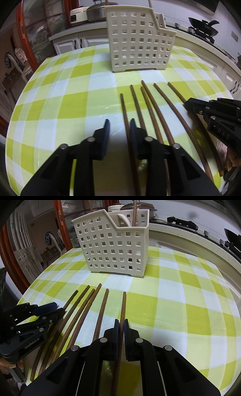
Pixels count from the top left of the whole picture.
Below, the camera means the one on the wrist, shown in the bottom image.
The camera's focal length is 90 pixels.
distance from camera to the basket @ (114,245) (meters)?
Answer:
I'd estimate 0.153 meters.
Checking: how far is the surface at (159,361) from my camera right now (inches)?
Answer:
It's 2.5 inches away.
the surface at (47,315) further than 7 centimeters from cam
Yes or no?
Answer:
yes
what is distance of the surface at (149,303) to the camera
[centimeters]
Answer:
Approximately 15.2 centimeters.
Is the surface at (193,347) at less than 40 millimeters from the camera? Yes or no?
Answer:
no
